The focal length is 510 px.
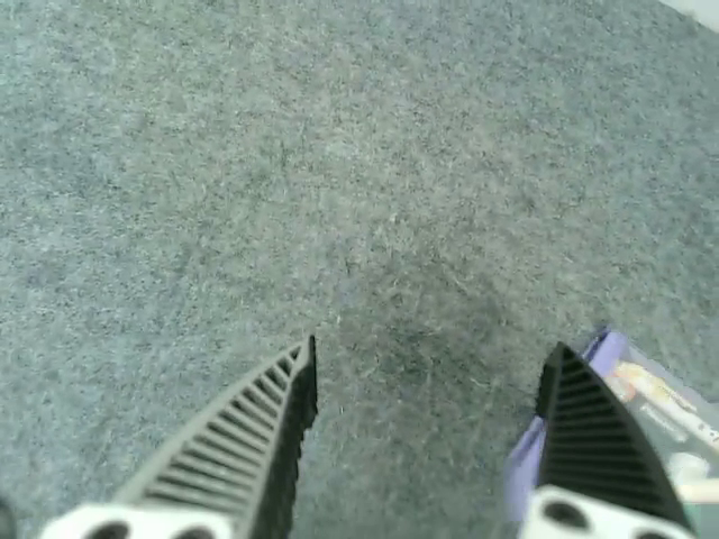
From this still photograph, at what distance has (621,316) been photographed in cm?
30.1

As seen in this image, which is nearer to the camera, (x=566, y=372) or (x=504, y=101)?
(x=566, y=372)

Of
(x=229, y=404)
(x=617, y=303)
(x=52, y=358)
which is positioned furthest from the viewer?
(x=617, y=303)

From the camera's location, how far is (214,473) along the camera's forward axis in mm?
86

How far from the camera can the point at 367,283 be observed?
0.266 metres

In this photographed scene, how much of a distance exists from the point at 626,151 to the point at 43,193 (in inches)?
12.68

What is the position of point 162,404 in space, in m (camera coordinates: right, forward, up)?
(-0.085, 0.232, -0.063)

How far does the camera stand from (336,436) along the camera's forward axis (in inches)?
10.01

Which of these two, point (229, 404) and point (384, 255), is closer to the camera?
point (229, 404)

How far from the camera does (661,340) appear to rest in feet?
1.000

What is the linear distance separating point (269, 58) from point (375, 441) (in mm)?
207

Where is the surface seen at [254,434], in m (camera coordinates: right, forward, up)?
(-0.018, 0.098, -0.032)

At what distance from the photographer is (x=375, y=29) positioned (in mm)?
289

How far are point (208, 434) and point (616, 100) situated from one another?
323mm

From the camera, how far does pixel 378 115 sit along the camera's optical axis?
0.282 meters

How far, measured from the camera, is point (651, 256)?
1.017 feet

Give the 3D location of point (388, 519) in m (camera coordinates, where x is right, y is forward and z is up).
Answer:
(0.019, 0.256, -0.126)

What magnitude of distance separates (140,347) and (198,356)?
0.084ft

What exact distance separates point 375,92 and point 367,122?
19 millimetres

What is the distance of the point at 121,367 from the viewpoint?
9.11 inches

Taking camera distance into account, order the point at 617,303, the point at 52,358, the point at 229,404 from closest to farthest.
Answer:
the point at 229,404, the point at 52,358, the point at 617,303

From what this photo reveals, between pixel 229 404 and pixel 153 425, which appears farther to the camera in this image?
pixel 153 425

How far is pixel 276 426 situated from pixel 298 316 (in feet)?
0.511
